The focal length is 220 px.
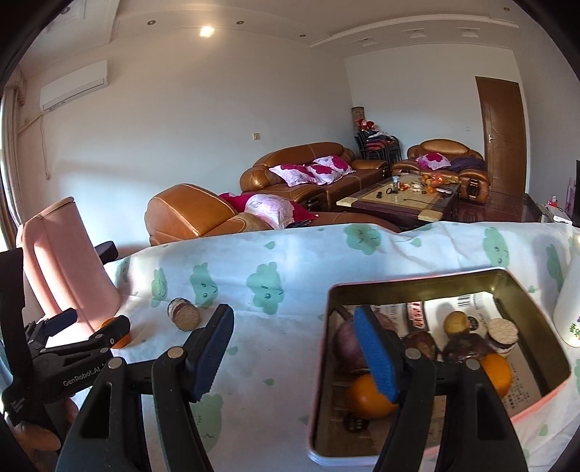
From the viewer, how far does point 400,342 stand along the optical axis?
0.254 ft

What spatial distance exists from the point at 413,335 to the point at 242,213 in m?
1.131

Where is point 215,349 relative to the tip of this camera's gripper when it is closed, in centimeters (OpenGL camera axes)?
(-3.2, -0.4, 4.8)

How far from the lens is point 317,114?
3.230 metres

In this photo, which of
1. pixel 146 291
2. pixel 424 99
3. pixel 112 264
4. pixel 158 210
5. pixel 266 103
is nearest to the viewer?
pixel 146 291

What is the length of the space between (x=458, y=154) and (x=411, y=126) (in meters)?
1.102

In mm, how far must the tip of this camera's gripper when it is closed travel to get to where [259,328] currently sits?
115

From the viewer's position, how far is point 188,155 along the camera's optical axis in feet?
6.805

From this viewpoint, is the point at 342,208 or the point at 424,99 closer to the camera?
the point at 342,208

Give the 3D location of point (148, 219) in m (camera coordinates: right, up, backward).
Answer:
(-1.152, 0.250, -1.508)

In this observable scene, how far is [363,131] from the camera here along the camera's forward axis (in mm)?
3522

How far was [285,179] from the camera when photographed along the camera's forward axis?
232.8 cm

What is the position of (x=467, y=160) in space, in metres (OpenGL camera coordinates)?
(2.628, 1.351, -2.372)

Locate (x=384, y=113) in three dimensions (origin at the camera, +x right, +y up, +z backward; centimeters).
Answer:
(179.5, 267.0, -347.3)

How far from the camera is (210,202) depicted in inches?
45.79

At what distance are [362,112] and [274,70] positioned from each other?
2154mm

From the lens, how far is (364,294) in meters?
0.200

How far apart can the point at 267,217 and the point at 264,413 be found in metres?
1.187

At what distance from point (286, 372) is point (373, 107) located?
4782mm

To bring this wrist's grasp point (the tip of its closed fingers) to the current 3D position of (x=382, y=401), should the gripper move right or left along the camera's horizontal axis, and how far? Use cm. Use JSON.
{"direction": "right", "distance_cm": 5.6}

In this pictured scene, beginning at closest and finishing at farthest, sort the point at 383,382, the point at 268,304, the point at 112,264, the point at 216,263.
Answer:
the point at 383,382 < the point at 268,304 < the point at 216,263 < the point at 112,264

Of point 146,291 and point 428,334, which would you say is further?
point 146,291

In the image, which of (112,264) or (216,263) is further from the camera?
(112,264)

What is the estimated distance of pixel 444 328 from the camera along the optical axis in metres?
0.157

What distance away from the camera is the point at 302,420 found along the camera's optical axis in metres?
0.132

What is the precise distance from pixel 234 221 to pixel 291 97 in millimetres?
2754

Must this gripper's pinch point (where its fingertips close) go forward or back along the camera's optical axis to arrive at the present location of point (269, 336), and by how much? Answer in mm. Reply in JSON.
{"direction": "forward", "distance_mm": 87}
